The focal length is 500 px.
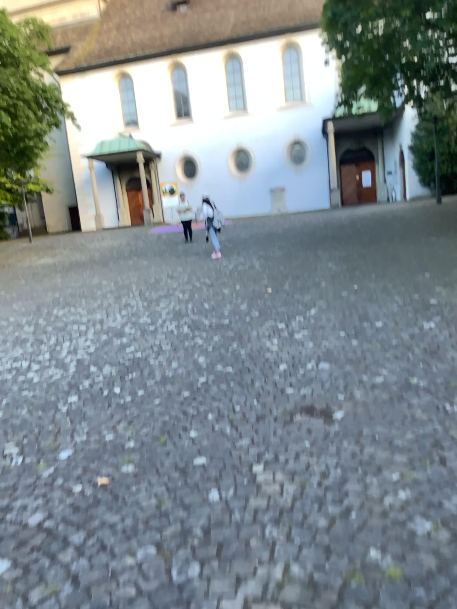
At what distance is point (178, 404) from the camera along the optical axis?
12.8 ft

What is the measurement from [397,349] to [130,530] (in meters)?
3.03

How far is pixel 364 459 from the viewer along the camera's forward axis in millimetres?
2730

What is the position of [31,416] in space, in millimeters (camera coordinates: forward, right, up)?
(4051, -1584, -956)

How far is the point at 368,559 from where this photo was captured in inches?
75.7

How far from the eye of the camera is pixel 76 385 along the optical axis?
184 inches

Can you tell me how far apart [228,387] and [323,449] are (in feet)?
4.45

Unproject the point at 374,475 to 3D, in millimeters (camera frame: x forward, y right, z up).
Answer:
(2545, 740, -902)

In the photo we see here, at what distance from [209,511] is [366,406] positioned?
4.98 feet

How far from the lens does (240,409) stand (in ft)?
12.0

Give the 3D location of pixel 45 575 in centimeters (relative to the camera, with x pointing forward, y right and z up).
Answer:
(204, -74, -113)

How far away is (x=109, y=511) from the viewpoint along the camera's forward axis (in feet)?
8.09

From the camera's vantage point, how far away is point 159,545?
2158mm

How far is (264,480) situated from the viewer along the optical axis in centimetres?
262

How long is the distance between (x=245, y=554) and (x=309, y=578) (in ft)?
0.96

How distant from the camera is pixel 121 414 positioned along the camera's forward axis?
3834mm
